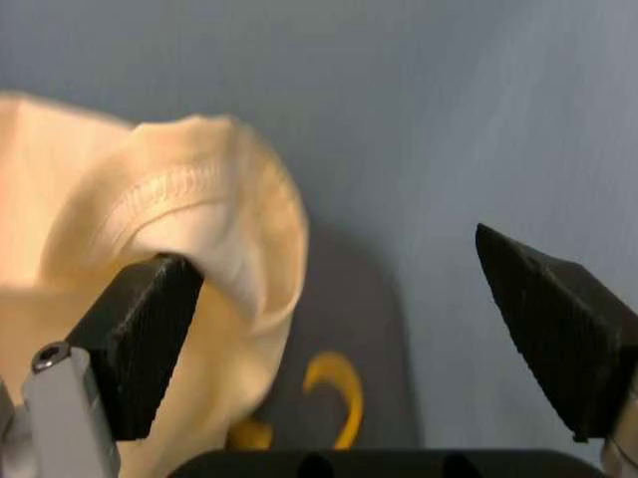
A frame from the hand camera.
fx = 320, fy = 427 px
Distance of the surface at (254, 23) from the lens?
A. 33.7cm B. 10.0cm C. 15.0cm D. 22.5cm
A

Find the depth of the surface at (78, 19).
A. 75.7cm B. 34.8cm
B

What's the 3D distance the surface at (254, 23) to the surface at (78, 19)?
A. 10.1cm B. 5.3cm C. 19.5cm
C

